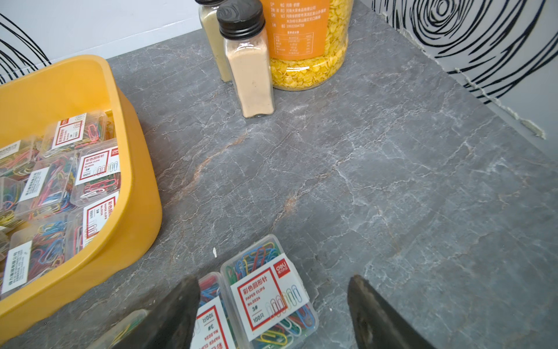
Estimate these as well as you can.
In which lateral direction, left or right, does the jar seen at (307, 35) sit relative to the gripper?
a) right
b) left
a
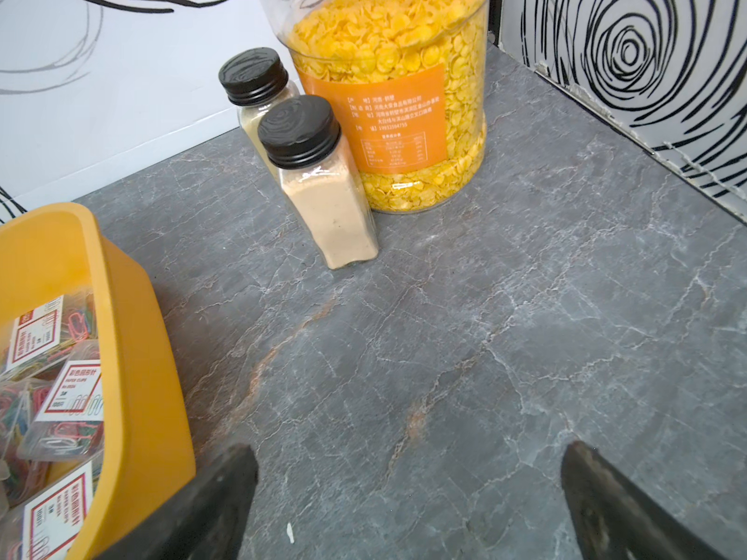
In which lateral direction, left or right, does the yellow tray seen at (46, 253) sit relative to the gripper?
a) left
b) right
a
